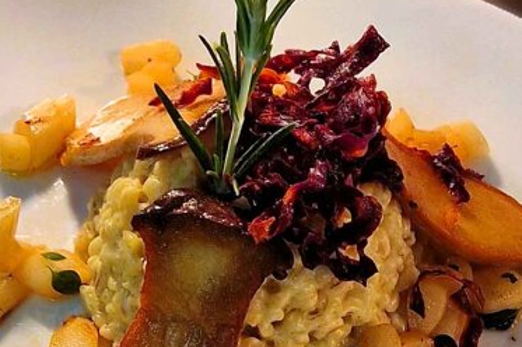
**In the real world, how wide is the shredded red cabbage garnish at (321, 156) (cm)?**
5.4

**What's the distance to the yellow barley risotto at (279, 308) from the camera position (cm)?**
38.9

**From where this photo was taken, how far away is the shredded red cabbage garnish at (321, 156) (cm)?**
37.8

**Straight-line distance, the yellow barley risotto at (279, 308) to the shredded red cabbage garnish at (321, 156) (cm)?**
4.1

